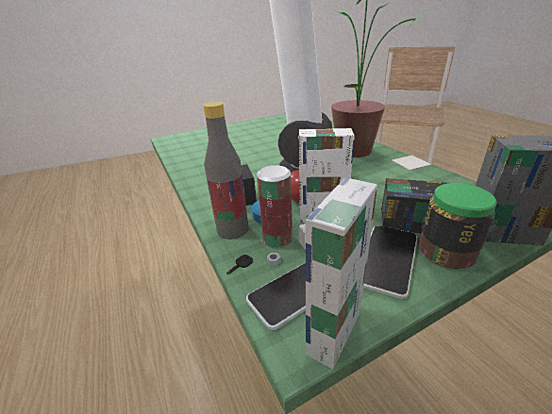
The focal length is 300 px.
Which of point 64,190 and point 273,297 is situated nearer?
point 273,297

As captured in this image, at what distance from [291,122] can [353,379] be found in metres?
0.88

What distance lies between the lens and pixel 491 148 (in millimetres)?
472

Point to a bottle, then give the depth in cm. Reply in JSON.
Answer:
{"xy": [224, 176], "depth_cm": 47.9}

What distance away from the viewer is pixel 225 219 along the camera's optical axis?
0.52 m

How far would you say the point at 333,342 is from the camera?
0.31 m

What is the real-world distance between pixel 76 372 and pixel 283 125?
1166 mm

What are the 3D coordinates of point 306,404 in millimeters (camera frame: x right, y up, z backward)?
(97, -628, -957)

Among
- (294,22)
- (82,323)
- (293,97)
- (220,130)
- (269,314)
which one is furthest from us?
(82,323)

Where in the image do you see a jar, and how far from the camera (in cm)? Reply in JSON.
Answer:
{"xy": [457, 224], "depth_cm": 41.0}

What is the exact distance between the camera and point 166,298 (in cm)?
136.6

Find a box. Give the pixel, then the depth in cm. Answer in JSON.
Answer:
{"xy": [528, 184], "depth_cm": 43.7}

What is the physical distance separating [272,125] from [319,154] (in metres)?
0.67

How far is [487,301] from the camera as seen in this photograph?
125.0 cm

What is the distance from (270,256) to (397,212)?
235 mm

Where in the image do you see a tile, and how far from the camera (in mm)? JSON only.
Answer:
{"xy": [410, 162], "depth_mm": 777}

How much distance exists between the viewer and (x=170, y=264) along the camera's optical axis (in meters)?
1.56

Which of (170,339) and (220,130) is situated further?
(170,339)

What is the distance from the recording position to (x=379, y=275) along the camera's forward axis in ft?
1.43

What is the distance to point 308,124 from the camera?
624 mm

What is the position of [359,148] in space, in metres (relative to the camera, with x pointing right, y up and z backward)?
(0.229, 0.159, -0.813)
